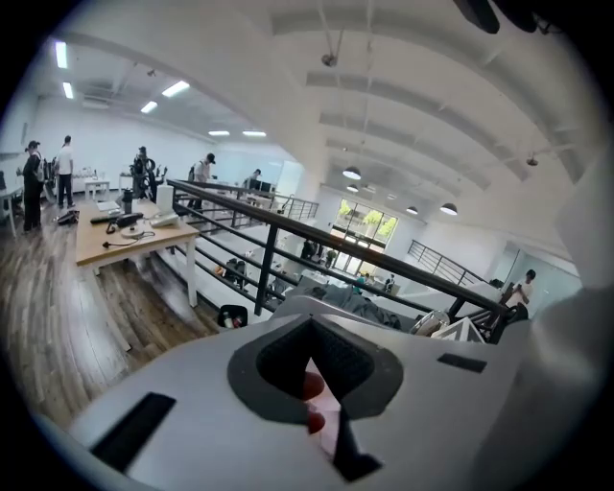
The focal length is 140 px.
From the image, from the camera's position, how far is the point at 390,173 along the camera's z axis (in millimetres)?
5216

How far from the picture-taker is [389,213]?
246.79 inches

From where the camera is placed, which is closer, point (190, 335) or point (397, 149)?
point (190, 335)

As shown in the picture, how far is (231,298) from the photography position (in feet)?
4.16

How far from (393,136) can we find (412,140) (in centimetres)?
53.0

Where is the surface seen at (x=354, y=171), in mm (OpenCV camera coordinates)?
(1205, -1942, 3522)

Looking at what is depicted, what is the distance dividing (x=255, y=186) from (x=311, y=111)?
255.4 cm

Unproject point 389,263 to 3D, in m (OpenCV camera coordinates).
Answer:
(0.468, 0.114, 0.783)

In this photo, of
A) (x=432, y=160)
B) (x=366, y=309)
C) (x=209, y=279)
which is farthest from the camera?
(x=432, y=160)

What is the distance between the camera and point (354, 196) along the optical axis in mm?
6606

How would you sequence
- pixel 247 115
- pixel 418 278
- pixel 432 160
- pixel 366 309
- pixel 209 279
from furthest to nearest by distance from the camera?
pixel 432 160
pixel 247 115
pixel 209 279
pixel 418 278
pixel 366 309

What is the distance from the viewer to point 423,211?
5.61 meters

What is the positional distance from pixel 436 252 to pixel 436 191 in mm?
2495

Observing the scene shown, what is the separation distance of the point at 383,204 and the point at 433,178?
2528 millimetres

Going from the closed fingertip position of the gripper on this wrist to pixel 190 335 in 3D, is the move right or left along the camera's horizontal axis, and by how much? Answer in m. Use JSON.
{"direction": "left", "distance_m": 0.930}

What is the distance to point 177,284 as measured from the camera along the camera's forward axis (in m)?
1.17

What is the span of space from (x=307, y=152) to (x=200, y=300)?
4.63 m

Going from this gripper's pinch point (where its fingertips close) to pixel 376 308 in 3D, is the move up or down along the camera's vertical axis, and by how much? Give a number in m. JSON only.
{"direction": "down", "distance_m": 0.247}

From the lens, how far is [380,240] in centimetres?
679.6

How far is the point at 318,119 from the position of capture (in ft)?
11.28

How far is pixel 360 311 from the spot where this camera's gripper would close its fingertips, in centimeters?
52.3

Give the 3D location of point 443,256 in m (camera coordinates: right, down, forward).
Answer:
(5.054, 0.478, 4.268)

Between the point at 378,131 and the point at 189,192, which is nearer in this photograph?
the point at 189,192

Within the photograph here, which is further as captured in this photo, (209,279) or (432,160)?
(432,160)

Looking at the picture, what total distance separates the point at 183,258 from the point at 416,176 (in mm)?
6708

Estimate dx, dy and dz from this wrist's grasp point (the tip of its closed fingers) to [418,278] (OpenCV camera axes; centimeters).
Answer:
(65.4, 15.7, 63.0)

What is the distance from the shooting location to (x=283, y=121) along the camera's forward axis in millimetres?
2401
